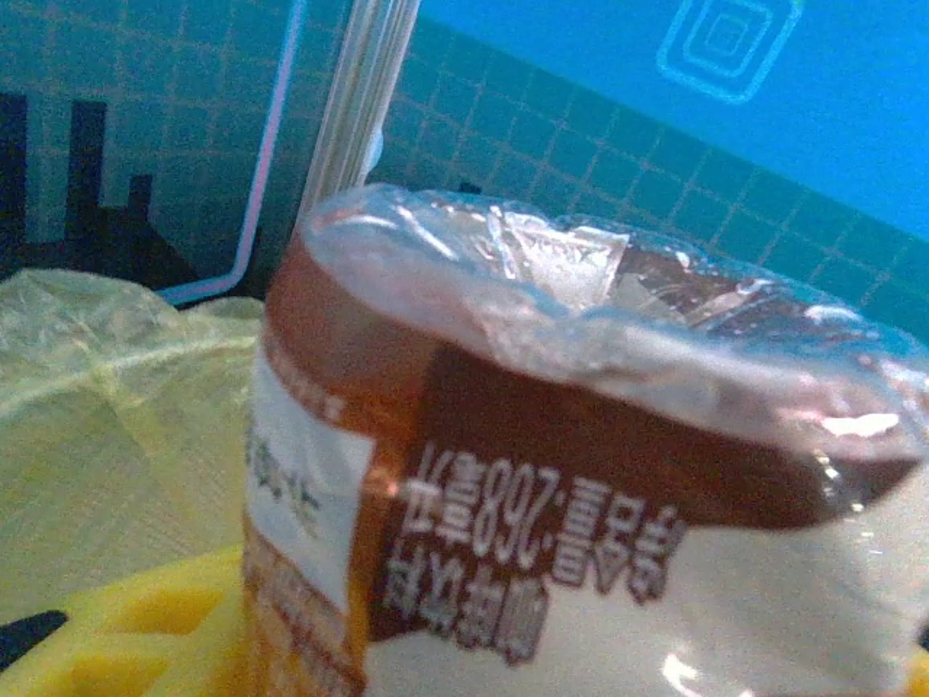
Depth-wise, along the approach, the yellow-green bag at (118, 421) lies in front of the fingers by 72 mm.
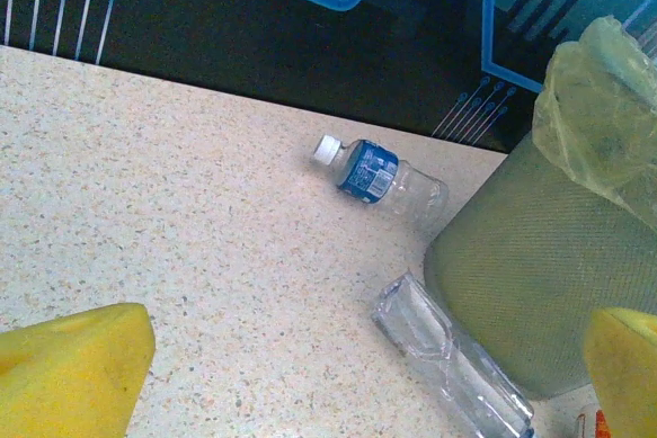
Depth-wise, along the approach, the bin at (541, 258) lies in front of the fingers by 227 mm.
